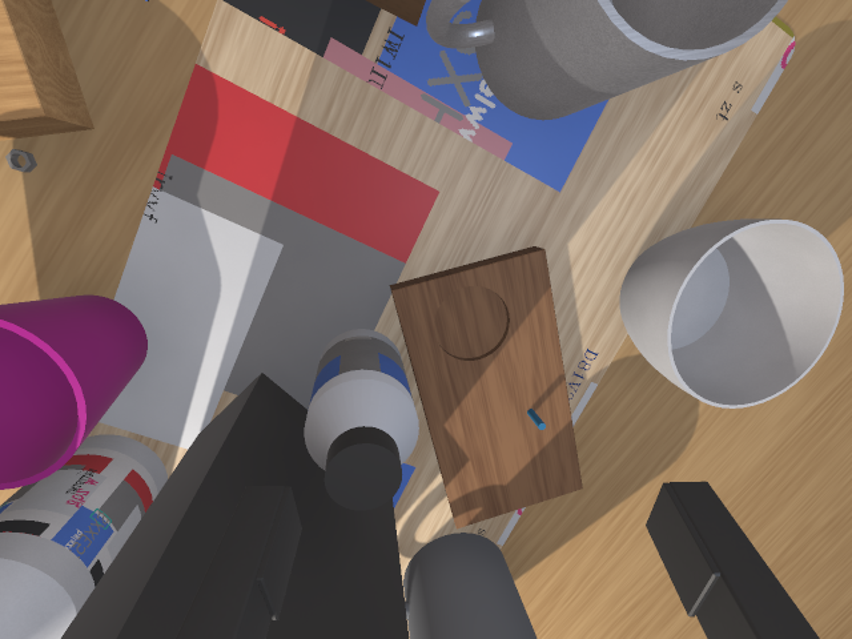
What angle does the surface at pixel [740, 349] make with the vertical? 13 deg
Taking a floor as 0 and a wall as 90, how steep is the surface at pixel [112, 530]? 90 deg
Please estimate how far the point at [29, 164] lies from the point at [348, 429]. 8 inches
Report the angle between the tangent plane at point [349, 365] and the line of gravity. 0 deg
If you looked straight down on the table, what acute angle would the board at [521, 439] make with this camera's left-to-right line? 76 deg
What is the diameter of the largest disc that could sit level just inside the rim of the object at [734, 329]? 4 inches
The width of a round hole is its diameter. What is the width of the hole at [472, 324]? 2 inches
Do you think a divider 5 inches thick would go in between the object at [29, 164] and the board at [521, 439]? Yes
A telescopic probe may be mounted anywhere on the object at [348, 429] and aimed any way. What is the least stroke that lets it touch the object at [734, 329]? 5 inches
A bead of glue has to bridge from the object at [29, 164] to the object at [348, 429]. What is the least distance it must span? 7 inches
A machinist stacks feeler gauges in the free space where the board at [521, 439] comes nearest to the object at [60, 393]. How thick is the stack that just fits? 5 inches
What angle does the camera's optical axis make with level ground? 72 deg
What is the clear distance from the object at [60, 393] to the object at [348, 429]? 3 inches
